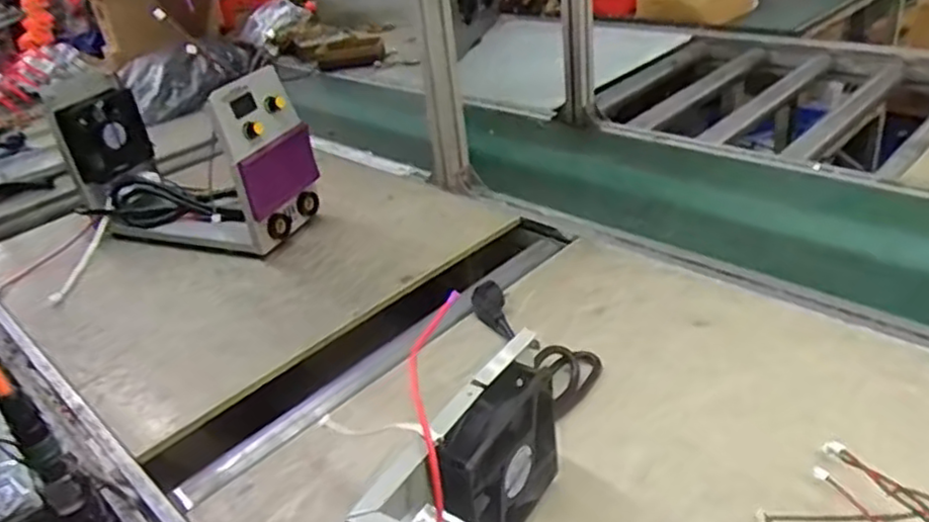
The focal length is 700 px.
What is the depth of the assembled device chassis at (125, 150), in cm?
103.7
